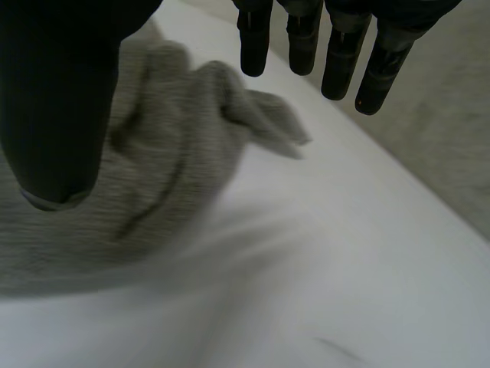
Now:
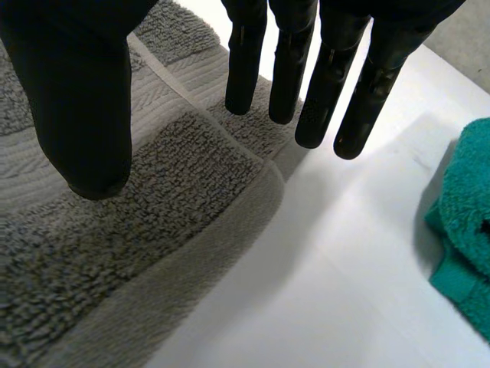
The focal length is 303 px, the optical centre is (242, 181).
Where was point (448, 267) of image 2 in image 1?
out of view
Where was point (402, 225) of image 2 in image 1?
out of view
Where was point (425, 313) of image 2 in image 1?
out of view
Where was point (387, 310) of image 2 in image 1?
out of view
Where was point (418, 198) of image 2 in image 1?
out of view
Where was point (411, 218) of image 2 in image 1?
out of view
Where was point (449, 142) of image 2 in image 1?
out of view
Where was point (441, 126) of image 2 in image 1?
out of view
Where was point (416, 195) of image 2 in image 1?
out of view
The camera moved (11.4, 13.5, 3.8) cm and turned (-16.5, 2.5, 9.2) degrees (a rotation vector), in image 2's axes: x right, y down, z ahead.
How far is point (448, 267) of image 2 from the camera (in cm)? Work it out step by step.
Match in image 1: out of view, so can't triangulate
Estimated depth ≈ 17.2 cm
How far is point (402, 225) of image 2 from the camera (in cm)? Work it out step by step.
Match in image 1: out of view, so can't triangulate
Estimated depth ≈ 19.6 cm
